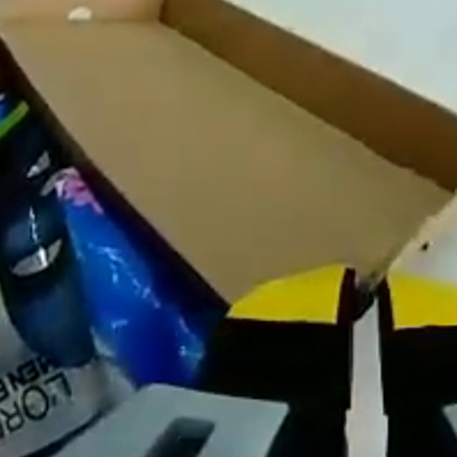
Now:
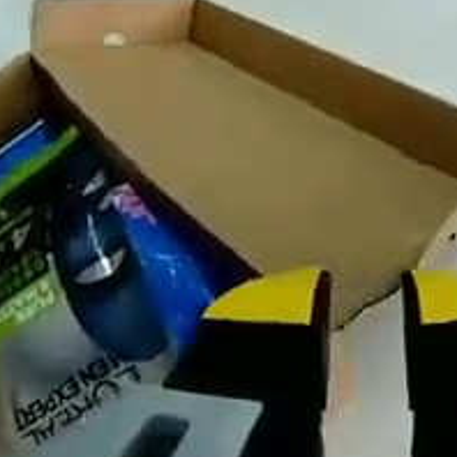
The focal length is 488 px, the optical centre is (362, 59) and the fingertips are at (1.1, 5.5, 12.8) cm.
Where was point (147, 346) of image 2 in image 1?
[78, 351]
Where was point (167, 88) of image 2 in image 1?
[130, 69]
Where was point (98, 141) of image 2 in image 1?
[47, 121]
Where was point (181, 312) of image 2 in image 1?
[118, 314]
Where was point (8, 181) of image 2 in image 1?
out of view
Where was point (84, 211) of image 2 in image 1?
[26, 195]
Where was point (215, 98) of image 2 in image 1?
[181, 82]
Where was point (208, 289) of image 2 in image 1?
[154, 288]
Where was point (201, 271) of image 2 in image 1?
[147, 267]
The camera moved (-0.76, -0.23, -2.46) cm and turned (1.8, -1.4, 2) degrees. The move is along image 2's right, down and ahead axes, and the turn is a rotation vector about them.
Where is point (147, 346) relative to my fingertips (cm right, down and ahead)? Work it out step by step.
Same point in image 1: (78, 351)
Lens distortion: too large to triangulate
Depth by eye ≈ 13.8 cm
Right of the camera ≈ -7.6 cm
Down from the camera ≈ 10.2 cm
From the fingertips = (right, down, depth) - fingertips = (-7.6, 10.2, 13.8) - (1.1, 5.5, 12.8) = (-8.7, 4.7, 1.0) cm
Between the fingers? no
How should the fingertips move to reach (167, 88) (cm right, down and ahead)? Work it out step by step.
Same point in image 1: (130, 69)
Lens distortion: too large to triangulate
Depth by eye ≈ 30.6 cm
Right of the camera ≈ -13.0 cm
Down from the camera ≈ 2.0 cm
From the fingertips = (right, down, depth) - fingertips = (-13.0, 2.0, 30.6) - (1.1, 5.5, 12.8) = (-14.1, -3.5, 17.8) cm
Between the fingers? no
